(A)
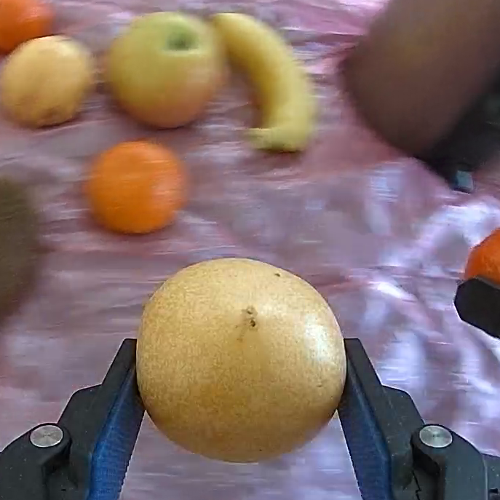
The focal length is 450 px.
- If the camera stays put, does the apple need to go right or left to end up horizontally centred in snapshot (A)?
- right
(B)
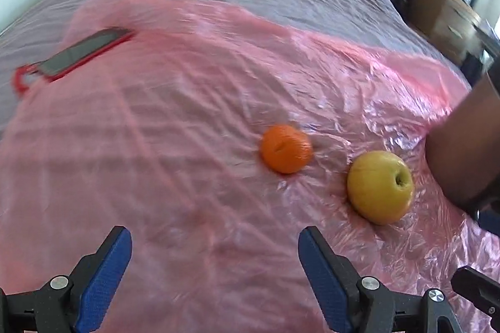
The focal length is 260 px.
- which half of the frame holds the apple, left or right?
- right
